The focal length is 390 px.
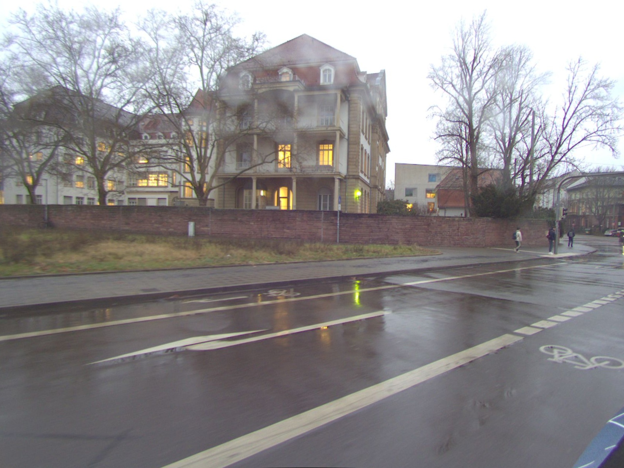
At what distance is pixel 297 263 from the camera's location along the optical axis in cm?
1411

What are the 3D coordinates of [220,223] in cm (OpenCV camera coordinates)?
(-725, -82, 3077)

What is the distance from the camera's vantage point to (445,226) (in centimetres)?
2938

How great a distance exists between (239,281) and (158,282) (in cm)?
193

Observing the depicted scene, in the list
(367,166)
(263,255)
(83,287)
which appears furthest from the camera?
(367,166)

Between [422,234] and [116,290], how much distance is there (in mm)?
24262

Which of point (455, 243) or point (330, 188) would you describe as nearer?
point (455, 243)

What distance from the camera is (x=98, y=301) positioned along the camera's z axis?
24.6 feet

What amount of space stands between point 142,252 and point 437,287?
950 centimetres

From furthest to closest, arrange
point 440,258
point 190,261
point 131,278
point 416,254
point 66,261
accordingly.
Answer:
point 416,254 > point 440,258 > point 190,261 > point 66,261 > point 131,278

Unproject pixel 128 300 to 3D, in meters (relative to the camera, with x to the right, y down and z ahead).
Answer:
(-3.70, 1.29, 7.81)

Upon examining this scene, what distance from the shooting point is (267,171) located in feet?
133

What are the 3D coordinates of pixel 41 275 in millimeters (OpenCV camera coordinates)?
(-6493, 968, 9293)

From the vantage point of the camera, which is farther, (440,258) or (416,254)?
(416,254)

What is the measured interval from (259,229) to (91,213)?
55.8 feet

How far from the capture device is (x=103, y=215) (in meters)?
34.7

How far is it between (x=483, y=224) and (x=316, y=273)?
2293 centimetres

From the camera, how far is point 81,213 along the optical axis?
3568 cm

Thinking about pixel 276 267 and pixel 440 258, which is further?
pixel 440 258

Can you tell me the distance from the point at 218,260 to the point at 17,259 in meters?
5.45

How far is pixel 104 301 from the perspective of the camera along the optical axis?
7576mm

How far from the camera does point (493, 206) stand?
3061 centimetres

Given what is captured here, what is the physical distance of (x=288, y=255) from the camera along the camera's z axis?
15.7 metres
